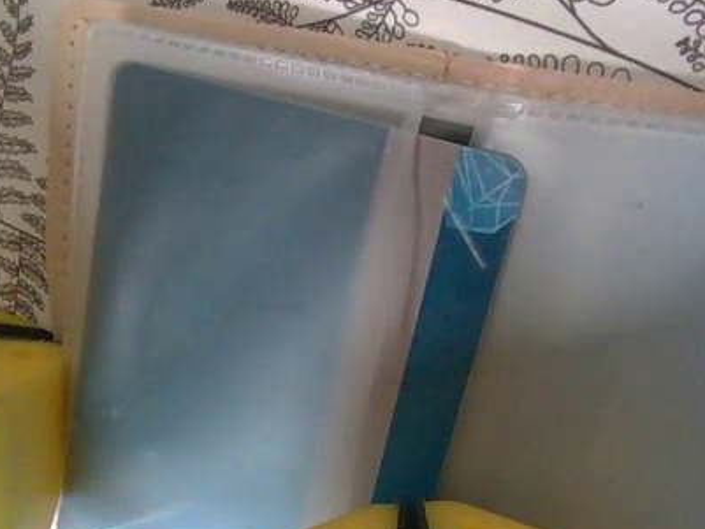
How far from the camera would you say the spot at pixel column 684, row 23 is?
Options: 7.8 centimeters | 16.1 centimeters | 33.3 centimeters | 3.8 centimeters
7.8 centimeters
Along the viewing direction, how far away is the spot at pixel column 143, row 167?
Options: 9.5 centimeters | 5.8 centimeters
9.5 centimeters
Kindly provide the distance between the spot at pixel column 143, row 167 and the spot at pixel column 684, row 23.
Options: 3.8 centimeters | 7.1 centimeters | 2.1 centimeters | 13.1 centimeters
7.1 centimeters
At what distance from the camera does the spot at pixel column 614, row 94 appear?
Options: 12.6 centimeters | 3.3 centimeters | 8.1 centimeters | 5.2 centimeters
8.1 centimeters
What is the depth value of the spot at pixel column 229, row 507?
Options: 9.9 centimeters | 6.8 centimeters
9.9 centimeters
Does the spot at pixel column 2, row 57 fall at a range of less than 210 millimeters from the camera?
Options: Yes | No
Yes
